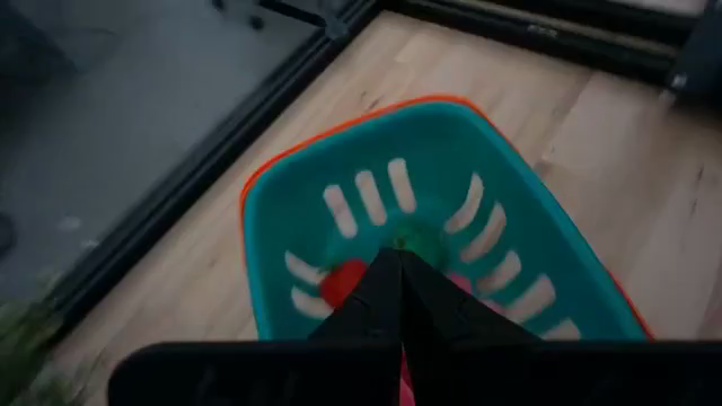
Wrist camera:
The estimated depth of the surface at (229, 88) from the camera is 1678mm.
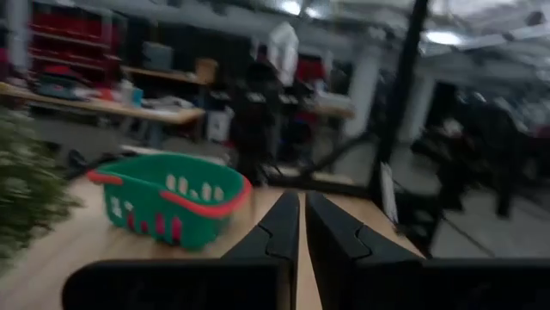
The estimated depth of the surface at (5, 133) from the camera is 205mm.
